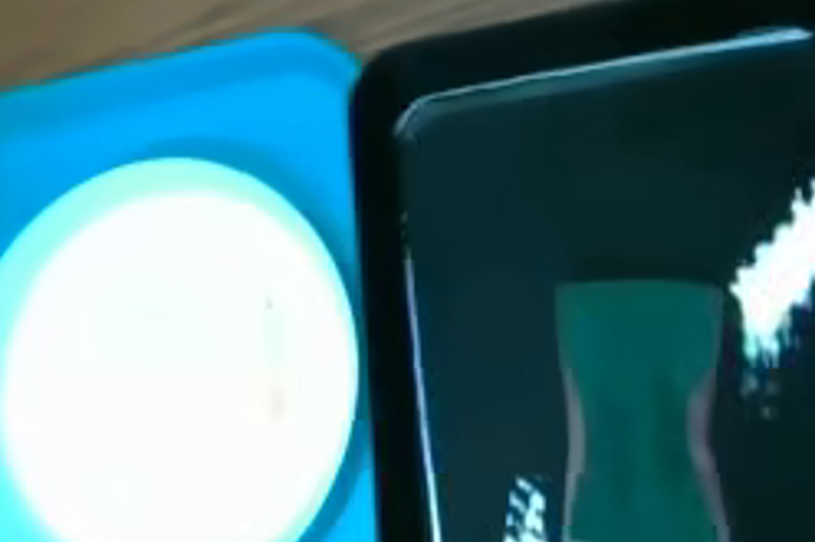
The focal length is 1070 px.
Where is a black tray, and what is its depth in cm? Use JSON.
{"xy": [645, 136], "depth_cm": 40.8}
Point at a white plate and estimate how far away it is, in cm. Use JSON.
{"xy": [156, 389], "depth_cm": 45.2}
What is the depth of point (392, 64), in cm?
42.1
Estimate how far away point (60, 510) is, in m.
0.453
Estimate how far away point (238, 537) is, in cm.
42.1
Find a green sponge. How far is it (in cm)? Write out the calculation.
Location: (645, 326)
Endpoints: (571, 425), (709, 423)
Span in the image = sqrt((709 - 571)**2 + (425 - 423)**2) = 138 px
Real span ~ 4.5 cm
Distance = focal length * real span / span in the image = 1070 * 4.5 / 138 = 34.9 cm
